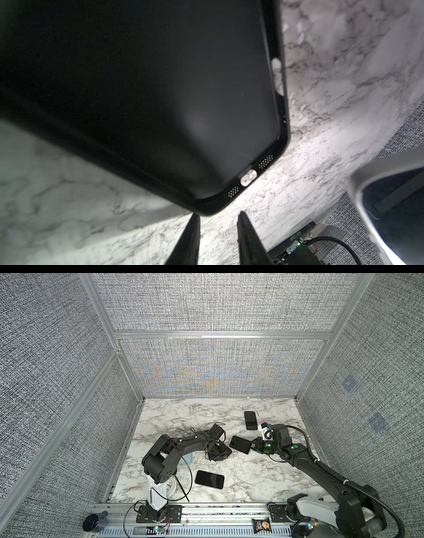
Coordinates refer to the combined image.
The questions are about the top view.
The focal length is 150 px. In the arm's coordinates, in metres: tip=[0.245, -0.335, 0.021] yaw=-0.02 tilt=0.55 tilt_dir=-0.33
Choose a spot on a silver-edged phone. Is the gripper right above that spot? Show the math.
Silver-edged phone: pixel (186, 101)
Where the gripper would land: (211, 211)
Gap right in the image ≈ -0.006 m
Gap up in the image ≈ 0.072 m
Image right, in the arm's axes = (cos(yaw), sin(yaw)) = (cos(-0.02), sin(-0.02)) = (1.000, -0.020)
Image up, in the arm's axes = (-sin(yaw), cos(yaw)) = (0.020, 1.000)
Move = gap right × image right + gap up × image up = -0.006 × (1.000, -0.020) + 0.072 × (0.020, 1.000) = (-0.005, 0.072) m
Goal = tip + move = (0.245, -0.335) + (-0.005, 0.072) = (0.240, -0.263) m
Distance to move = √((-0.005)² + 0.072²) = 0.072 m
Lined up (within 0.02 m)? 0.072 ≥ 0.02, so no
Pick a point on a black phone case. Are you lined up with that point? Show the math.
Black phone case: pixel (161, 103)
Where the gripper would land: (211, 211)
Gap right in the image ≈ -0.016 m
Gap up in the image ≈ 0.074 m
Image right, in the arm's axes = (cos(yaw), sin(yaw)) = (cos(-0.02), sin(-0.02)) = (1.000, -0.020)
Image up, in the arm's axes = (-sin(yaw), cos(yaw)) = (0.020, 1.000)
Move = gap right × image right + gap up × image up = -0.016 × (1.000, -0.020) + 0.074 × (0.020, 1.000) = (-0.015, 0.074) m
Goal = tip + move = (0.245, -0.335) + (-0.015, 0.074) = (0.230, -0.261) m
Distance to move = √((-0.015)² + 0.074²) = 0.076 m
Lined up (within 0.02 m)? 0.076 ≥ 0.02, so no
